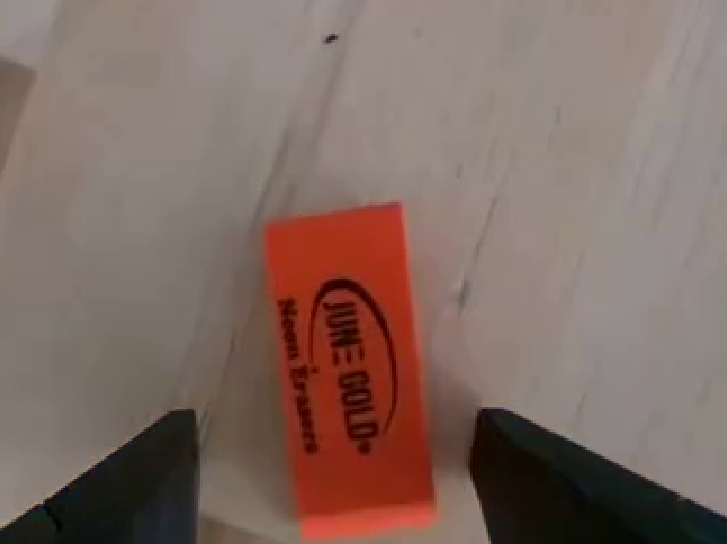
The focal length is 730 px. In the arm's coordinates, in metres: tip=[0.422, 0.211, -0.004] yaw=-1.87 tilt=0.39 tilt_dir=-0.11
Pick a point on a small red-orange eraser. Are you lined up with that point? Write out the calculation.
Small red-orange eraser: at (345, 394)
Where the gripper would land: (349, 436)
Offset right in the image ~ 0.000 m
Offset up in the image ~ 0.007 m
Image right, in the arm's axes = (cos(yaw), sin(yaw)) = (cos(-1.87), sin(-1.87)) = (-0.295, -0.956)
Image up, in the arm's axes = (-sin(yaw), cos(yaw)) = (0.956, -0.295)
Move = offset right * image right + offset up * image up = 0.000 * (-0.295, -0.956) + 0.007 * (0.956, -0.295) = (0.007, -0.002) m
Target = tip + move = (0.422, 0.211) + (0.007, -0.002) = (0.429, 0.209) m
Distance to move = sqrt(0.007**2 + (-0.002)**2) = 0.007 m
Lined up (within 0.02 m)? 0.007 < 0.02, so yes
